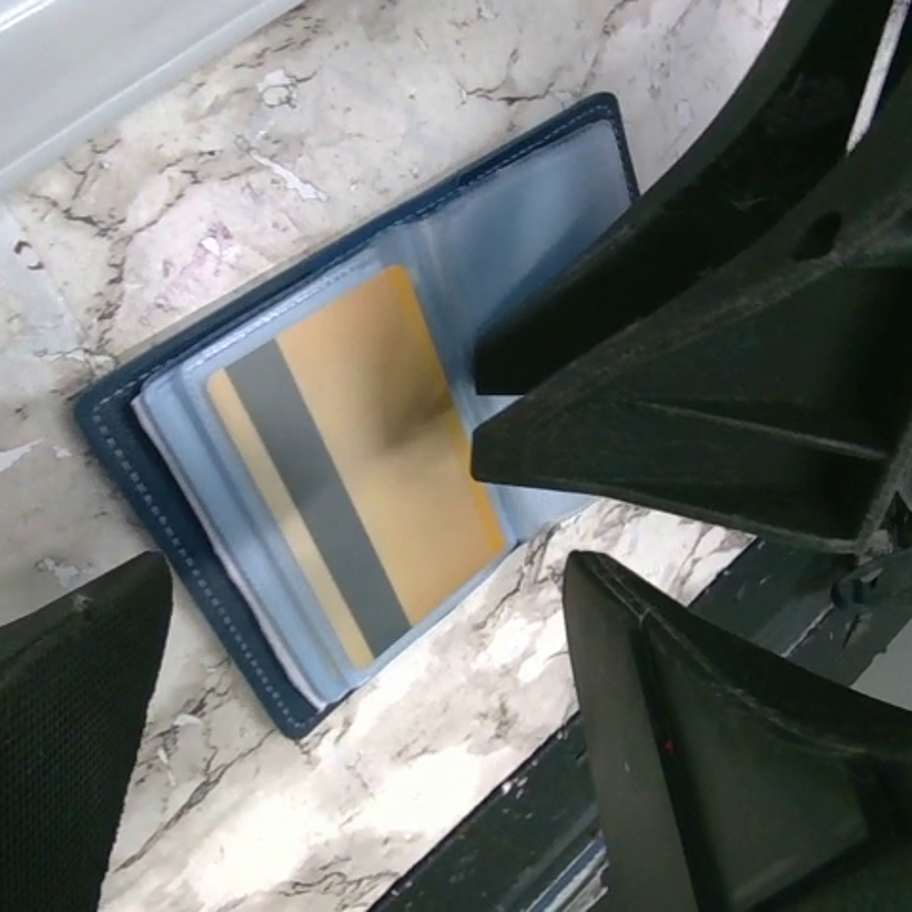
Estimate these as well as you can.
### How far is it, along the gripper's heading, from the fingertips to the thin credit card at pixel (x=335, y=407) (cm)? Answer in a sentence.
Looking down the gripper's axis, the fingertips are behind the thin credit card at pixel (x=335, y=407) by 4.7 cm.

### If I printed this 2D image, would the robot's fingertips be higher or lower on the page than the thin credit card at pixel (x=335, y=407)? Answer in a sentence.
The robot's fingertips are lower in the 2D image.

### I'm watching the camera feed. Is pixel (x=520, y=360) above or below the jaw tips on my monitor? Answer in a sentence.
In the image, pixel (x=520, y=360) is above the jaw tips.

